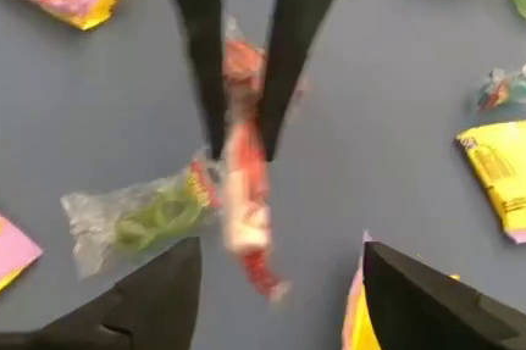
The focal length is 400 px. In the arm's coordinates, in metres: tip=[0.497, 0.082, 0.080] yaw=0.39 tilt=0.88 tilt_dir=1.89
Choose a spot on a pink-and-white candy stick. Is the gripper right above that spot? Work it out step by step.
Pink-and-white candy stick: at (244, 189)
Spot straight below the gripper: (257, 313)
Error right in the image ≈ -0.012 m
Error up in the image ≈ 0.015 m
Image right, in the arm's axes = (cos(yaw), sin(yaw)) = (cos(0.39), sin(0.39)) = (0.925, 0.380)
Image up, in the arm's axes = (-sin(yaw), cos(yaw)) = (-0.380, 0.925)
Move = error right × image right + error up × image up = -0.012 × (0.925, 0.380) + 0.015 × (-0.380, 0.925) = (-0.017, 0.009) m
New position = tip + move = (0.497, 0.082) + (-0.017, 0.009) = (0.480, 0.091) m
Length of the move = √((-0.017)² + 0.009²) = 0.019 m
Lined up (within 0.02 m)? 0.019 < 0.02, so yes
